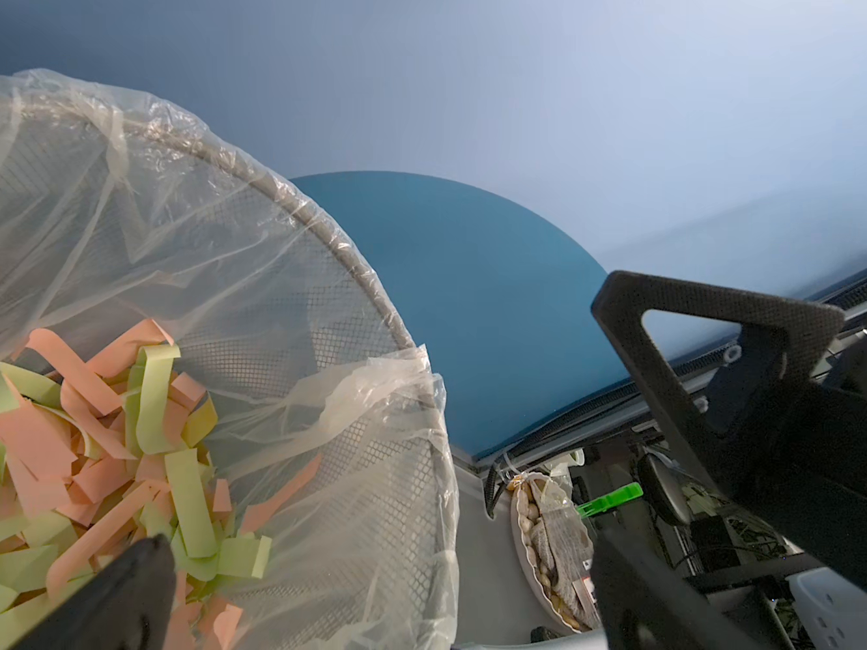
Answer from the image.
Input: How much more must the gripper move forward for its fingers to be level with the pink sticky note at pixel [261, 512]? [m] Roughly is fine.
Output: About 0.13 metres.
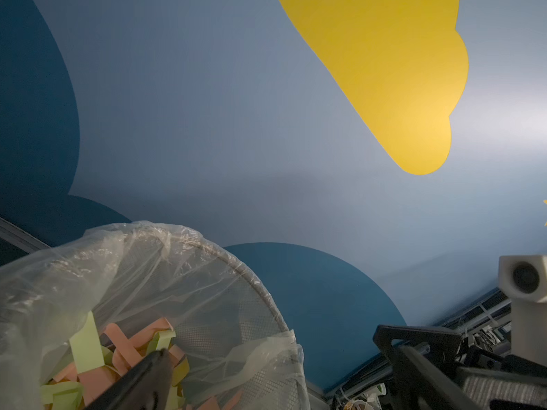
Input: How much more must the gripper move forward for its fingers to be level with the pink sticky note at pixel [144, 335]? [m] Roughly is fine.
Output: About 0.14 metres.
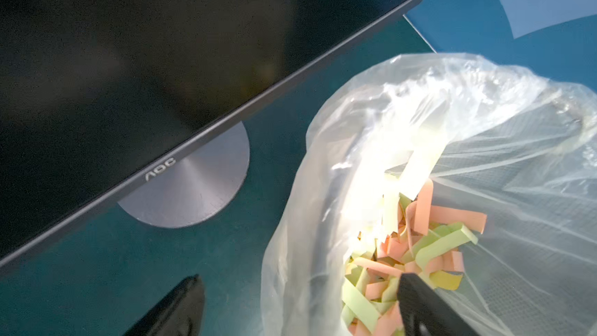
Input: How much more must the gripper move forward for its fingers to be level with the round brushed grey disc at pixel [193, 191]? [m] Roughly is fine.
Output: About 0.20 metres.
